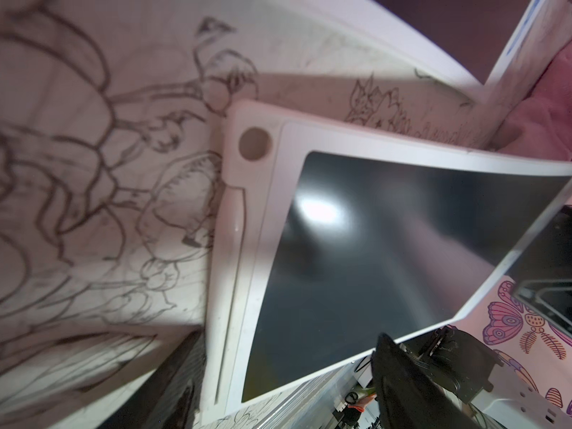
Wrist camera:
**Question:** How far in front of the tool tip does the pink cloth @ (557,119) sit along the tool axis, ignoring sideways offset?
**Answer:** 180 mm

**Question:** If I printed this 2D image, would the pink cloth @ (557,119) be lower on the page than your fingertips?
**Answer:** No

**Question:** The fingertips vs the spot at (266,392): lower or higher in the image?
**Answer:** Higher

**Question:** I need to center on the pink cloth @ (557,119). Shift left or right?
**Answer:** Right

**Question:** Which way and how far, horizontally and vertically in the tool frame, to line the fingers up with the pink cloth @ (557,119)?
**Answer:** 258 mm to the right, then 56 mm up

